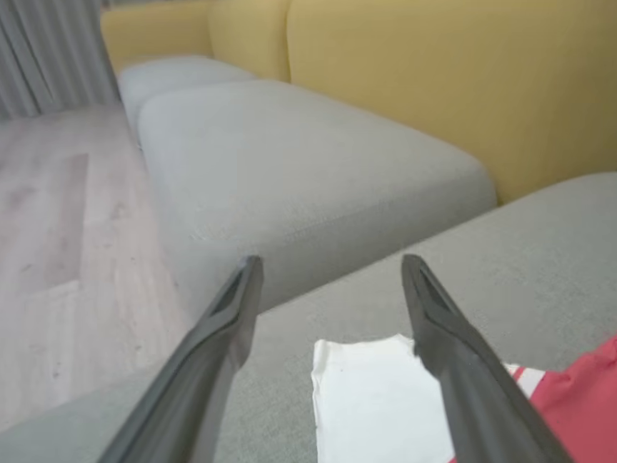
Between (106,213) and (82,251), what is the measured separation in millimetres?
232

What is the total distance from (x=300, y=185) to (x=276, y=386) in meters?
0.35

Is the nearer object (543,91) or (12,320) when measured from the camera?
(543,91)

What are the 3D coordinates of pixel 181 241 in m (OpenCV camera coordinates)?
(-0.190, 0.015, 0.533)

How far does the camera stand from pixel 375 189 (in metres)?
0.54

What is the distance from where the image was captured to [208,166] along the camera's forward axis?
2.089ft

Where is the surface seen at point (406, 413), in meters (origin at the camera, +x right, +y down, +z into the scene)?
(0.059, 0.110, 0.204)

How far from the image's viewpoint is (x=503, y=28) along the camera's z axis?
0.58 metres

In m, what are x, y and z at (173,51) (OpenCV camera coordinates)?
(-0.885, -1.184, 2.333)

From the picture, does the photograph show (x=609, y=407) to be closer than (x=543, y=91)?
Yes

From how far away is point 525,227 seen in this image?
380 mm

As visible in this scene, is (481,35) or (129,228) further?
(129,228)

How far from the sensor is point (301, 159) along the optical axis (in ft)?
2.01

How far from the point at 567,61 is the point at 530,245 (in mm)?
376

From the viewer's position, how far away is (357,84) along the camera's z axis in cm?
101.5

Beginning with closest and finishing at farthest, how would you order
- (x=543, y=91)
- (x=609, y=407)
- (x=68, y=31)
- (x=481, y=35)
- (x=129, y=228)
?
(x=609, y=407)
(x=543, y=91)
(x=481, y=35)
(x=129, y=228)
(x=68, y=31)

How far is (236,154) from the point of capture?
0.66 metres

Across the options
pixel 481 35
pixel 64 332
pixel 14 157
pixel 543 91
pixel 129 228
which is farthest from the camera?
pixel 14 157

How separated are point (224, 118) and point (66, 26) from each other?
2.70 metres

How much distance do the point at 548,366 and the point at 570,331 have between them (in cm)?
4.2

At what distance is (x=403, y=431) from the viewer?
0.638 ft

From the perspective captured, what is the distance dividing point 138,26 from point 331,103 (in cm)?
196.8

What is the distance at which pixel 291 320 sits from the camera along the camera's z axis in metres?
0.30
